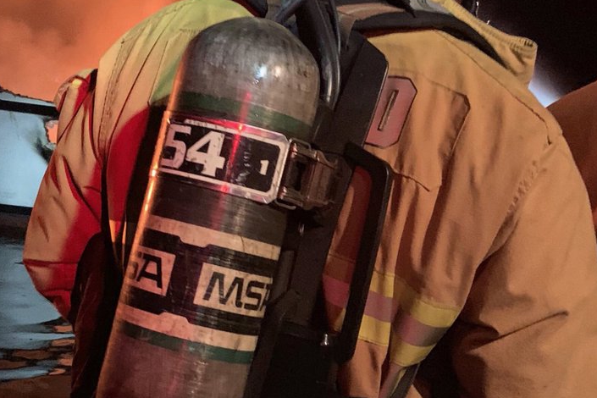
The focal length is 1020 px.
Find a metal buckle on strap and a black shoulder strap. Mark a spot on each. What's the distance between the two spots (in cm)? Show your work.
Metal buckle on strap: pixel (308, 178), depth ≈ 96.7 cm
Black shoulder strap: pixel (359, 20), depth ≈ 104.3 cm
Gap across the image ≈ 16.6 cm
Depth gap = 104.3 - 96.7 = 7.6 cm
Straight-line distance = √(gap across the image² + depth gap²) = √(16.6² + 7.6²) = 18.3 cm
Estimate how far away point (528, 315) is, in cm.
97.9
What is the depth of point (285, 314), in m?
0.997
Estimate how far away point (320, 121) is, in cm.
101.3
